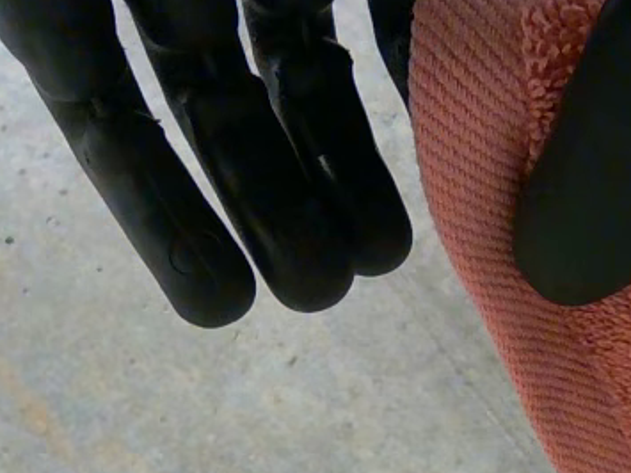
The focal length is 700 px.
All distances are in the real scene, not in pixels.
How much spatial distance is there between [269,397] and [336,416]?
0.221 feet

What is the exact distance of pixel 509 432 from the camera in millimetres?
667

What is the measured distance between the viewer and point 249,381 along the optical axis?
666mm

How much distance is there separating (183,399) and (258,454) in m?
0.087

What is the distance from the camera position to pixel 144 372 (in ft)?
2.176

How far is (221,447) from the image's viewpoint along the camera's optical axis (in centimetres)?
65.0

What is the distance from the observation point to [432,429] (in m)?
0.664

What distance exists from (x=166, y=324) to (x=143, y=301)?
0.102ft

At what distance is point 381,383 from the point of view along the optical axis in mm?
672

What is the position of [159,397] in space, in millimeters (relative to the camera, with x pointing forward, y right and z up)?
(658, -146, -151)

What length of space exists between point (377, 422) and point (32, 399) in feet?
1.047

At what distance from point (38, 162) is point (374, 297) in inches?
13.64

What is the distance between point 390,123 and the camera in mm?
741

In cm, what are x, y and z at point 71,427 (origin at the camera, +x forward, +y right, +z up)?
(64.8, -22.2, -17.6)

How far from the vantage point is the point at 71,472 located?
2.094 feet

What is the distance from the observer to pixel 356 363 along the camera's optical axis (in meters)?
0.676

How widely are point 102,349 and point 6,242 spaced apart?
0.134 meters

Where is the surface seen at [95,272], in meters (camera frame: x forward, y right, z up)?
(0.684, -0.207, -0.036)
